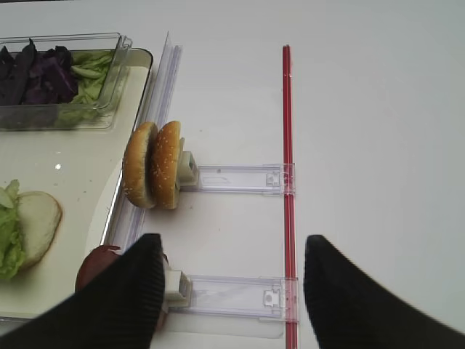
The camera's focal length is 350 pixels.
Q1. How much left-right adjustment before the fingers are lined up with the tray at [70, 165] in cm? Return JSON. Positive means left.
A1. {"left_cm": 19.8}

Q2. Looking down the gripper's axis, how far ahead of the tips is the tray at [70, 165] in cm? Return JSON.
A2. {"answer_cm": 30.5}

